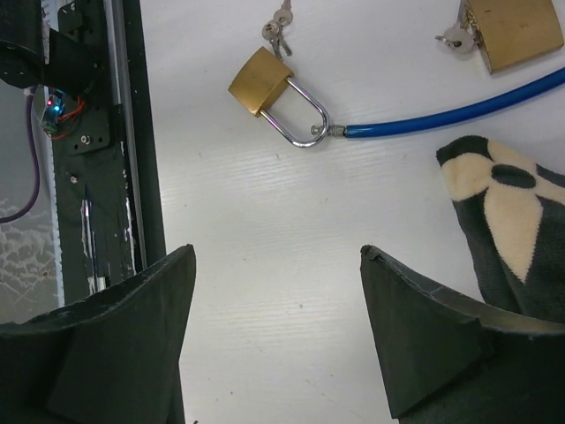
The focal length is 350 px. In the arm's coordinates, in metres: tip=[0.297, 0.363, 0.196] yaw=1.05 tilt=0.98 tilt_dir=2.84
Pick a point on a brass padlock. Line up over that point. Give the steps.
Brass padlock: at (263, 79)
Going straight down, the gripper lands at: (341, 240)
Gap right in the image ≈ -0.071 m
Gap up in the image ≈ 0.158 m
Image right, in the arm's axes = (cos(yaw), sin(yaw)) = (cos(1.05), sin(1.05)) = (0.498, 0.867)
Image up, in the arm's axes = (-sin(yaw), cos(yaw)) = (-0.867, 0.498)
Move = gap right × image right + gap up × image up = -0.071 × (0.498, 0.867) + 0.158 × (-0.867, 0.498) = (-0.172, 0.017) m
Target = tip + move = (0.297, 0.363) + (-0.172, 0.017) = (0.125, 0.380) m
Distance to move = √((-0.172)² + 0.017²) = 0.173 m
Lined up before the move (within 0.02 m)? 0.173 ≥ 0.02, so no
